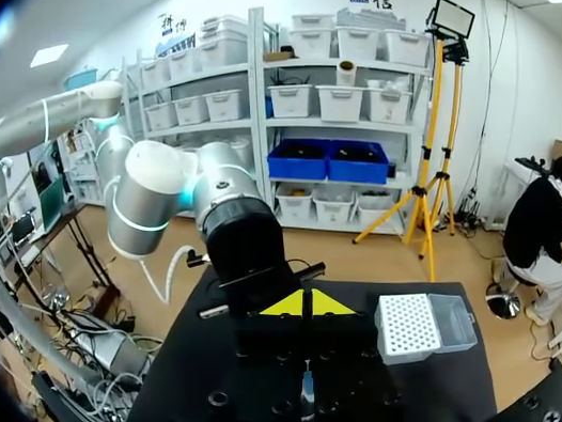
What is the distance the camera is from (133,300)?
1.352m

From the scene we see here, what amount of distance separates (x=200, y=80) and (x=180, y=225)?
1467mm

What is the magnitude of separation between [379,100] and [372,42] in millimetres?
411

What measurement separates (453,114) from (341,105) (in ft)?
2.803

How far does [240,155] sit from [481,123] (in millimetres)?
2209

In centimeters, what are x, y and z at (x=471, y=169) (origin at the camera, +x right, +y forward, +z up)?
(184.8, 159.7, 41.8)

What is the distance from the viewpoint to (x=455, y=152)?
1.601 m

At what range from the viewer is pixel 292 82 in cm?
166.6

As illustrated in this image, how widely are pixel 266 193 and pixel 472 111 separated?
204.2cm

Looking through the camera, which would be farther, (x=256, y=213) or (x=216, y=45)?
(x=216, y=45)

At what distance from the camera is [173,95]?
2.003 metres

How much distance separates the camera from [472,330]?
0.274 m

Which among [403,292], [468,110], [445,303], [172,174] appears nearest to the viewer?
[172,174]

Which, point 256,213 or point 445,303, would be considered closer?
point 256,213

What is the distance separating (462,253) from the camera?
1.466 metres

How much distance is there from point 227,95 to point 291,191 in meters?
0.959

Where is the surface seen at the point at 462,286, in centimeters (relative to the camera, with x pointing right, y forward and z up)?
(45.0, 40.9, -19.7)

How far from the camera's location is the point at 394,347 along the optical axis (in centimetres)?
28.4

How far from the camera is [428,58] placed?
98.6cm

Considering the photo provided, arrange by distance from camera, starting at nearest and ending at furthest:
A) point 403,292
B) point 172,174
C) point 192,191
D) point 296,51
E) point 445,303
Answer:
point 172,174
point 192,191
point 445,303
point 403,292
point 296,51

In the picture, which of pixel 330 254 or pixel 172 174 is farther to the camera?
pixel 330 254

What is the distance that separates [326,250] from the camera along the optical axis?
1.723 metres

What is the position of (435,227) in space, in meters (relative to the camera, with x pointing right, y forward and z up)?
(1.439, 1.756, -0.154)
